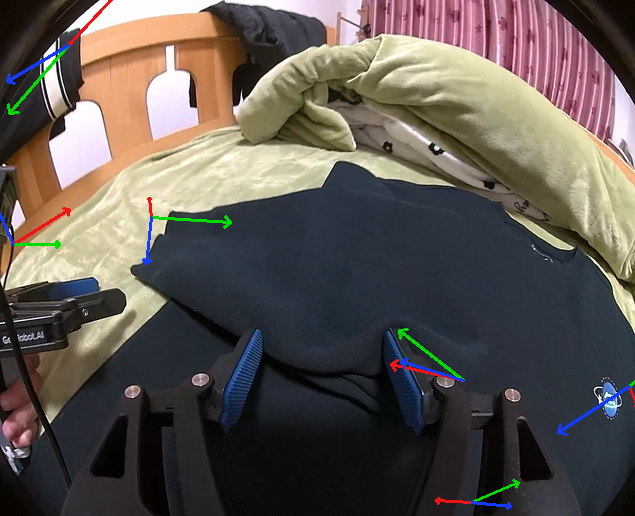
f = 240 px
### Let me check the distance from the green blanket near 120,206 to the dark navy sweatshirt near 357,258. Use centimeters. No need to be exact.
38 centimetres

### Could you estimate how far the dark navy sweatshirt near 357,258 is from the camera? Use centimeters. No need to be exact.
16 centimetres

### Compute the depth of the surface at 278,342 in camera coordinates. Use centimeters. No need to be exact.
12 centimetres

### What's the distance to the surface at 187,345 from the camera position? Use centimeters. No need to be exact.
13 centimetres

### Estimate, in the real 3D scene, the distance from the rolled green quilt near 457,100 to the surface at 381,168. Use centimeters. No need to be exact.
17 centimetres

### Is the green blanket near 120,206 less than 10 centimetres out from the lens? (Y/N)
N

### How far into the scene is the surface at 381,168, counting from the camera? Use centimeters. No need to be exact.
37 centimetres

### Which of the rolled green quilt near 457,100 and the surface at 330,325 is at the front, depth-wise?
the surface at 330,325

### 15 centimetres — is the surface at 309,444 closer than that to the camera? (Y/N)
Y

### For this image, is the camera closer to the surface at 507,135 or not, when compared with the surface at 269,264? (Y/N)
N

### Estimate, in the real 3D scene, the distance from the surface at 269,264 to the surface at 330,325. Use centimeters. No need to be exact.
6 centimetres

